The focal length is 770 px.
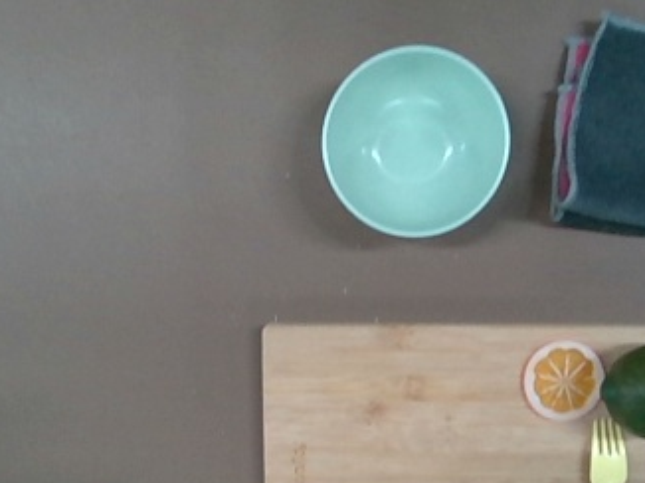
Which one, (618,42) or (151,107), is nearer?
(618,42)

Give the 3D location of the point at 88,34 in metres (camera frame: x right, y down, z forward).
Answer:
(-0.169, -0.148, 0.570)

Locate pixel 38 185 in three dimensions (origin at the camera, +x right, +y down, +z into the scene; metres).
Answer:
(-0.211, -0.041, 0.576)

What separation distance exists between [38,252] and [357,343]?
0.815 feet

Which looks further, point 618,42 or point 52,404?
point 52,404

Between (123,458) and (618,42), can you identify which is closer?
(618,42)

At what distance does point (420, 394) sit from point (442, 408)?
0.062 feet

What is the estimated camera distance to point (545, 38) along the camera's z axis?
54.8 cm

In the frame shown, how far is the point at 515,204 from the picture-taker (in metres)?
0.55

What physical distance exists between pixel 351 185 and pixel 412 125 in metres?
0.06

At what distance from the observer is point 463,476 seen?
548 millimetres

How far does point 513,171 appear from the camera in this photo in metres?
0.55

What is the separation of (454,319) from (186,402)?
0.688ft

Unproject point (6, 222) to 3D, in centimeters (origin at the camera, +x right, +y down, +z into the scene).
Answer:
(-23.7, -1.3, 57.8)

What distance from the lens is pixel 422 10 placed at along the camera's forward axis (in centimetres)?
55.4

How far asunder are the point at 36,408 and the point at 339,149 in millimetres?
305

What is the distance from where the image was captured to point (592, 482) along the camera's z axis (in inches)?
21.06

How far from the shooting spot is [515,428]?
0.54 m

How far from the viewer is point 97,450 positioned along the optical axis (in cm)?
57.8

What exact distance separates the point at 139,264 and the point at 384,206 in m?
0.19

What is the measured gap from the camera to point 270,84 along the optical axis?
0.56 m
